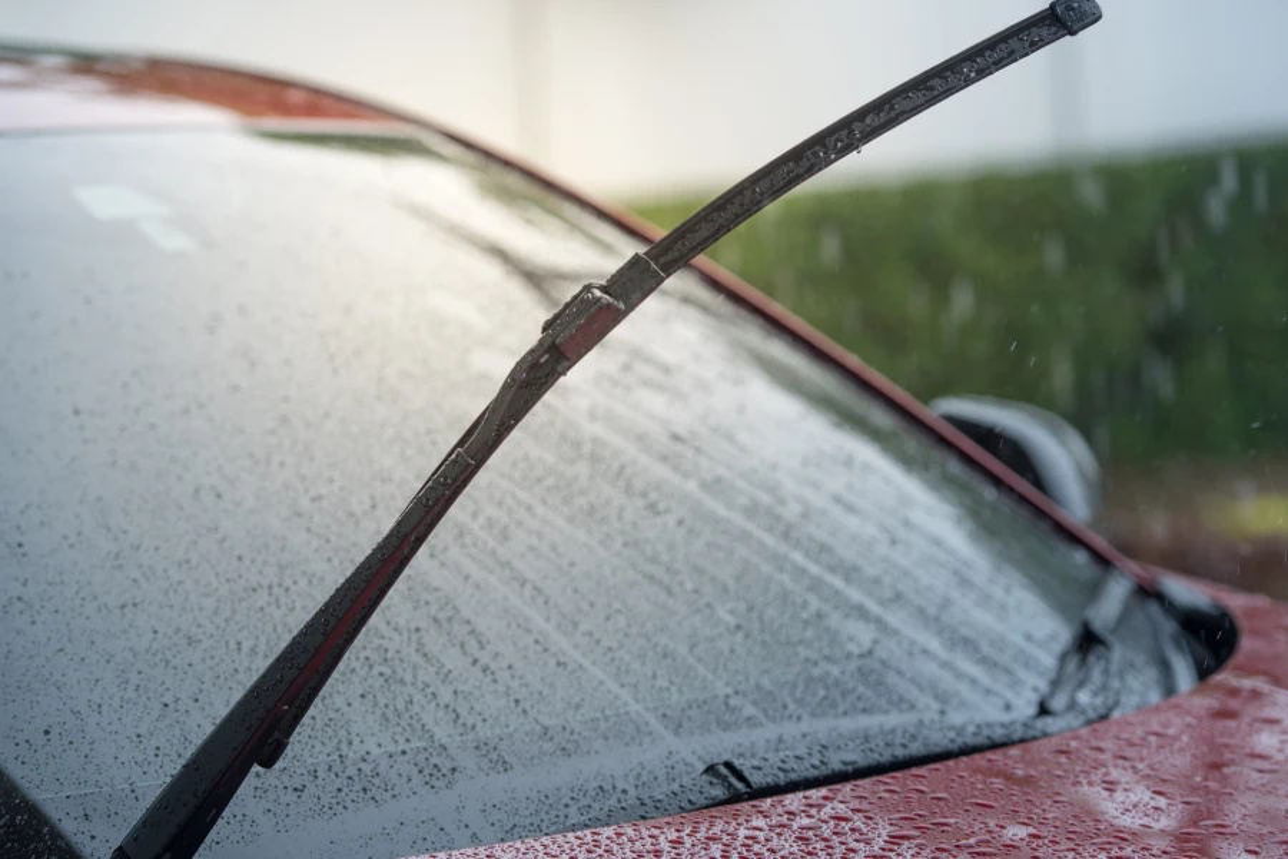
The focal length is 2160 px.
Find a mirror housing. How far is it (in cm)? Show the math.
Position in the image: (1031, 448)
Opposite edges: (940, 397), (1099, 493)
Span in the image = √((1099 - 940)² + (493 - 397)²) = 186 px
True span ≈ 20.0 cm
Distance from the camera = focal length × true span / span in the image = 2160 × 20.0 / 186 = 232.3 cm
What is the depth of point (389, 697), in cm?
159.7
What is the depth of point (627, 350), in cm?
197.5
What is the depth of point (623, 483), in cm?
182.1
